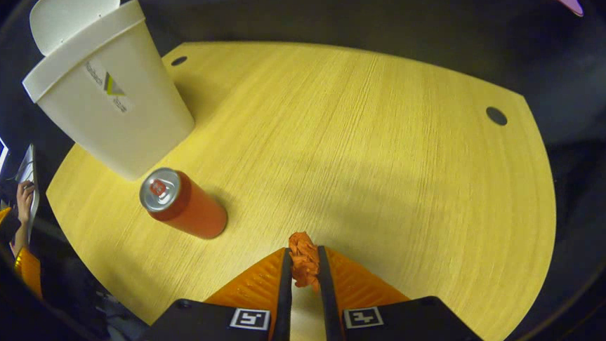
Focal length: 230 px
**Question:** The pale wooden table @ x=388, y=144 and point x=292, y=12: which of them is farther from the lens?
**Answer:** Point x=292, y=12 is further away.

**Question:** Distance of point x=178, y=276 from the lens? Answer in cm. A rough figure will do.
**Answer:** Maybe 24 centimetres.

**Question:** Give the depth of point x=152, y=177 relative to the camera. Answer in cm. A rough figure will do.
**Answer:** Depth: 19 centimetres.

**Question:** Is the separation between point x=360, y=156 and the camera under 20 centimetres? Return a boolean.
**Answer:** False

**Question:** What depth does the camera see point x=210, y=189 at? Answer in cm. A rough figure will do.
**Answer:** It's roughly 31 centimetres from the lens.

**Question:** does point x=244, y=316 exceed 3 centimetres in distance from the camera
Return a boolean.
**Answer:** True

